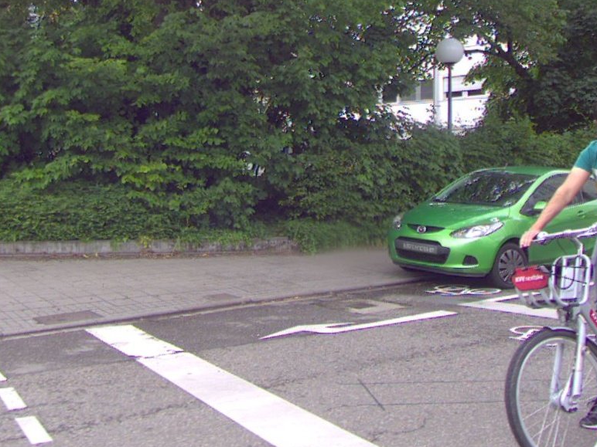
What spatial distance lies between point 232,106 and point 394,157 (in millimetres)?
3461

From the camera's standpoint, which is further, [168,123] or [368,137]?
[368,137]

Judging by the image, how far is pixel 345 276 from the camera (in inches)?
388

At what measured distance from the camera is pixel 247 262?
33.5 feet

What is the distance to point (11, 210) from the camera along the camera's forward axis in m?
11.1

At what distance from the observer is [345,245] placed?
12288 mm

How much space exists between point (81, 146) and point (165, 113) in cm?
149

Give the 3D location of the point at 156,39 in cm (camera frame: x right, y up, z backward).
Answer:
(-229, 288, -1208)

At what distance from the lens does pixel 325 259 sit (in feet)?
35.6

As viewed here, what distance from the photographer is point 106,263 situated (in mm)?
9667

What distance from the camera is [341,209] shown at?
44.4ft

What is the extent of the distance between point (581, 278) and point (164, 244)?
25.2 ft

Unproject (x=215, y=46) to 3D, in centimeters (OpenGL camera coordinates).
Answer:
(-121, 249, -1103)

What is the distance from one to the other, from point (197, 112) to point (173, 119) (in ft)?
1.40

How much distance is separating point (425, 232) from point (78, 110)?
18.8 ft

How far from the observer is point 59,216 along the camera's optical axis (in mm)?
11254

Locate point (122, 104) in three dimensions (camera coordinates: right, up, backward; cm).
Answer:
(-297, 191, -1255)

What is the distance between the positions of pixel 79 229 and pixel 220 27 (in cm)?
365

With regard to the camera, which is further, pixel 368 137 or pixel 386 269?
pixel 368 137

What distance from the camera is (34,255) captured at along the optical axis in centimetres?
997

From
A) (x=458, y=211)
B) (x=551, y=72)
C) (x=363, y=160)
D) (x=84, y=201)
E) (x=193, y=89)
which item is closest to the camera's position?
(x=458, y=211)

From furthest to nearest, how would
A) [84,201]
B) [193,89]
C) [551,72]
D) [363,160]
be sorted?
[551,72]
[363,160]
[193,89]
[84,201]

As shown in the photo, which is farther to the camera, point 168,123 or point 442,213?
point 168,123
